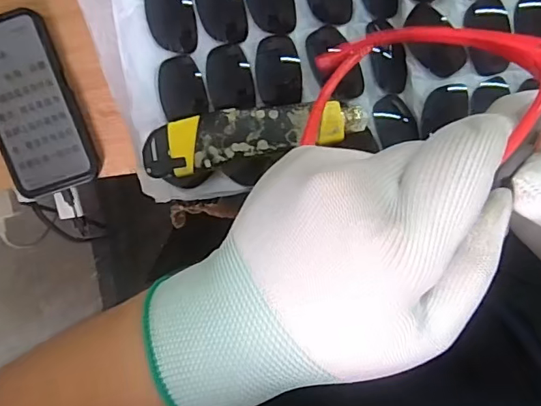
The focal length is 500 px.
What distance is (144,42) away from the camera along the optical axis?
1.211 ft

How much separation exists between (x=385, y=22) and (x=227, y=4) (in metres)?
0.125

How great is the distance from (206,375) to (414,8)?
0.980ft

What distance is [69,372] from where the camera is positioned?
222 mm

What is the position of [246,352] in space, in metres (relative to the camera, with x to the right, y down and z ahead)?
(-0.009, 0.062, 0.205)

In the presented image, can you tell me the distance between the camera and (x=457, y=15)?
35.4 cm

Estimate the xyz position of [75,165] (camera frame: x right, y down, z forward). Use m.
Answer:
(-0.185, -0.036, 0.495)

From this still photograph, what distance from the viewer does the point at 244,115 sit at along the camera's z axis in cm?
35.4

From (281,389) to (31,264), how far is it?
860mm

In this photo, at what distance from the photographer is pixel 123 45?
14.88 inches

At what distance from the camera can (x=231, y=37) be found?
0.396m

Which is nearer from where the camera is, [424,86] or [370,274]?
[370,274]

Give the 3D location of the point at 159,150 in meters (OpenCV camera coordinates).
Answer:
(-0.076, -0.036, 0.357)

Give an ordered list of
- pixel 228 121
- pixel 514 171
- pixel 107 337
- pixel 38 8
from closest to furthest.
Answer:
1. pixel 514 171
2. pixel 107 337
3. pixel 228 121
4. pixel 38 8

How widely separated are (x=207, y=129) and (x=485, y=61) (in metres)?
0.226

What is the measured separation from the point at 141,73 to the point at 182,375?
0.247 meters

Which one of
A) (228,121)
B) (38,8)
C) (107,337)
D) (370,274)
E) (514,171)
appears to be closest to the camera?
(370,274)

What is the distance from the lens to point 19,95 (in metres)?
0.490

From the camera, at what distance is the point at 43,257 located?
976 millimetres

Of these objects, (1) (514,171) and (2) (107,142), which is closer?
(1) (514,171)

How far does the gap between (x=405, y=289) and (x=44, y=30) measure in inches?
17.83

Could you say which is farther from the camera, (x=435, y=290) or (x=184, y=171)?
(x=184, y=171)

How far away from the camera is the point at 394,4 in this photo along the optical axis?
0.374 meters
